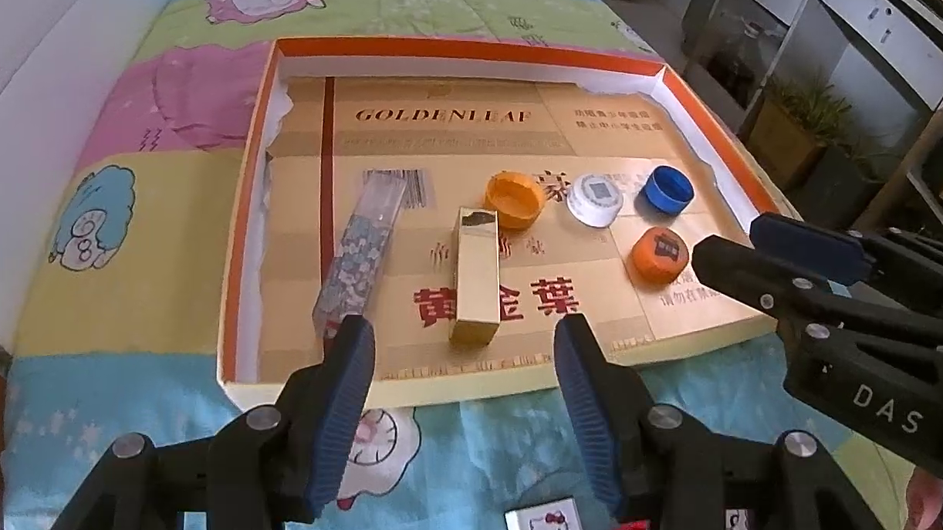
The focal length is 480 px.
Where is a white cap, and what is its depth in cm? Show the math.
Pixel: (595, 198)
Endpoints: (575, 180), (613, 219)
Size in the image = sqrt((613 - 575)**2 + (219 - 180)**2) = 54 px
True size ~ 2.9 cm
Depth = focal length * true size / size in the image = 480 * 2.9 / 54 = 25.8 cm
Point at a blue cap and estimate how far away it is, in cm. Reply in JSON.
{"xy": [667, 188], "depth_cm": 27.9}
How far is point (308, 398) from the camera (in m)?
0.08
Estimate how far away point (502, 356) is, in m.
0.19
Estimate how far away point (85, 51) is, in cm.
22.7
